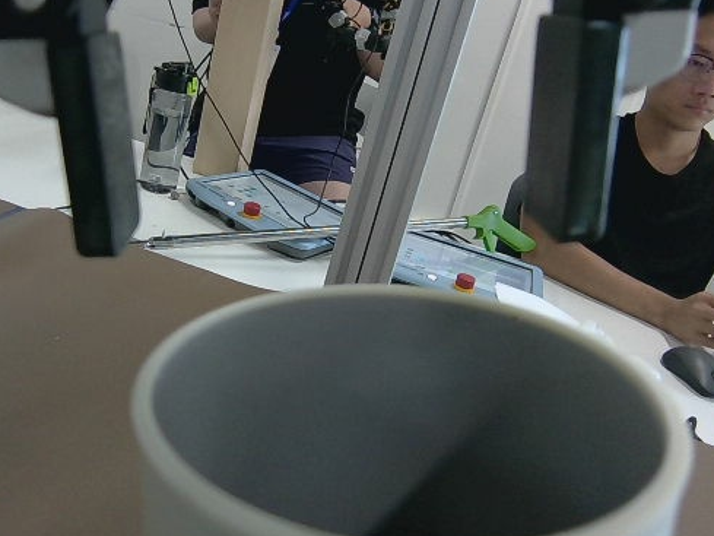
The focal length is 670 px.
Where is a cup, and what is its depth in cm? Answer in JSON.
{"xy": [343, 430], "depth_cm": 14.7}
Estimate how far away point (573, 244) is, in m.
1.244
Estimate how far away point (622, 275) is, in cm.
118.8
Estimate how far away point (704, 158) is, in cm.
132.3
